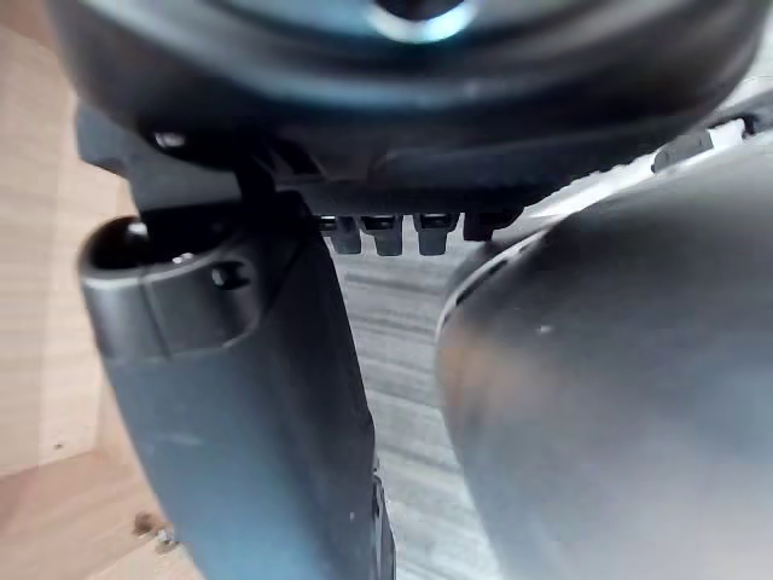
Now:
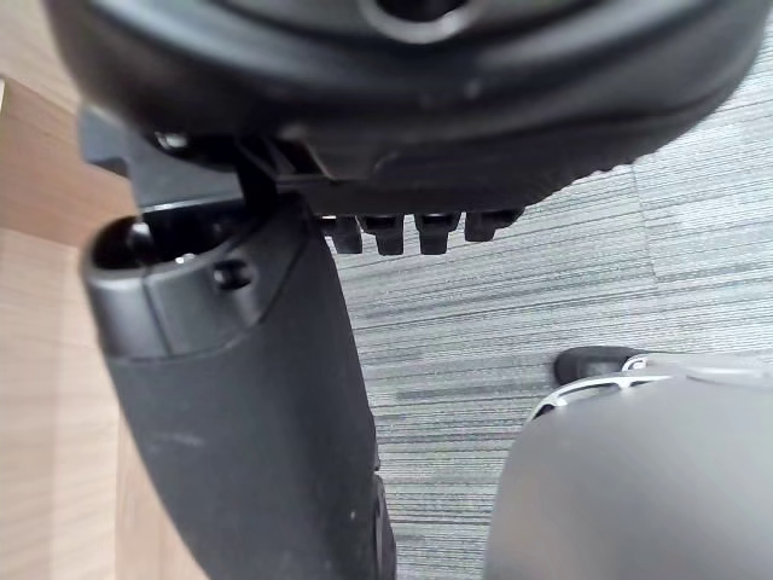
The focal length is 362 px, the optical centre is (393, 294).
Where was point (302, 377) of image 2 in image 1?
on the gripper
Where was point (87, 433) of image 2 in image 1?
[76, 238]
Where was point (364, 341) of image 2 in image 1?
hidden
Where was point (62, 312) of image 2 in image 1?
[60, 124]
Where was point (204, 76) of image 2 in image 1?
on the gripper
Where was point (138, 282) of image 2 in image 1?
on the gripper
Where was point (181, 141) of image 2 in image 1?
on the gripper
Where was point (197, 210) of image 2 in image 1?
on the gripper
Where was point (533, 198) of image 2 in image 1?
on the gripper
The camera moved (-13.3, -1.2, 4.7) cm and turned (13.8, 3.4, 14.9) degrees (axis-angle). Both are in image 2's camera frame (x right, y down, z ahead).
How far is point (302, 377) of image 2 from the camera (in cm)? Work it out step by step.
Match in image 1: it moves with the camera, so can't triangulate
Depth ≈ 5.7 cm
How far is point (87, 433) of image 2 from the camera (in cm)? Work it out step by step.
Match in image 1: (76, 238)
Lens distortion: small
With the camera's turn undone = (76, 238) rotated by (-13.8, -3.4, -14.9) degrees = (37, 417)
Shift in x = 37 − 87 = -50 px
Pixels from centre = 37 − 393 = -356 px
Depth = (focal length × move right − pixels from centre × move ahead) ÷ shift = (362 × (-13.3) − (-356) × 4.7) ÷ (-50) = (-4814.6 − (-1673.2)) ÷ (-50) = -3141.4 ÷ (-50) = 62.8 cm
